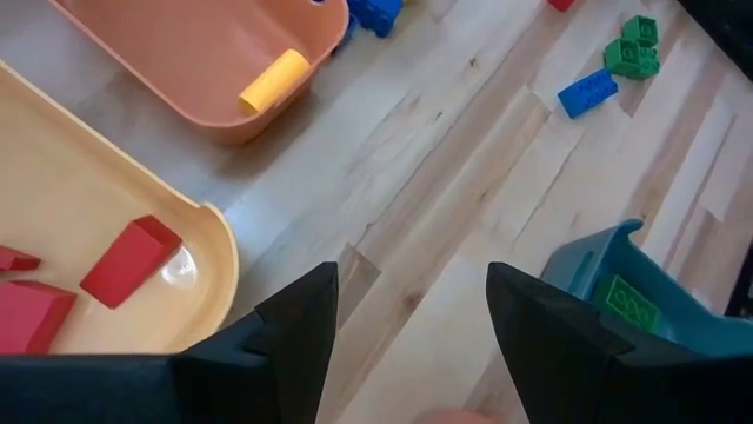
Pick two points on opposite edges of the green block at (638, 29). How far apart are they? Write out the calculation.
True span: about 4.1 cm
Edges: (623, 25), (657, 36)
Span in the image = sqrt((657 - 623)^2 + (36 - 25)^2) = 36 px
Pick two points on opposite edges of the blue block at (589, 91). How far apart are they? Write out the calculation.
True span: about 6.5 cm
Edges: (563, 107), (611, 79)
Span in the image = sqrt((611 - 563)^2 + (107 - 79)^2) = 56 px
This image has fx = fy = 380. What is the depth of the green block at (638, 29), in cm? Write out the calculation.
Distance = focal length * true span / span in the image = 380 * 4.1 / 36 = 43.3 cm
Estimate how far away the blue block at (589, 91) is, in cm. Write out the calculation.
Distance = focal length * true span / span in the image = 380 * 6.5 / 56 = 44.1 cm
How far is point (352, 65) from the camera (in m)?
0.354
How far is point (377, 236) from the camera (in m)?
0.334
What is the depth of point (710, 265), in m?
0.455
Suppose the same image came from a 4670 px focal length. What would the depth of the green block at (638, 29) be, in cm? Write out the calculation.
Distance = focal length * true span / span in the image = 4670 * 4.1 / 36 = 531.9 cm
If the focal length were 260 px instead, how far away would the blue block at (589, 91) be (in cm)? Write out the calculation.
Distance = focal length * true span / span in the image = 260 * 6.5 / 56 = 30.2 cm
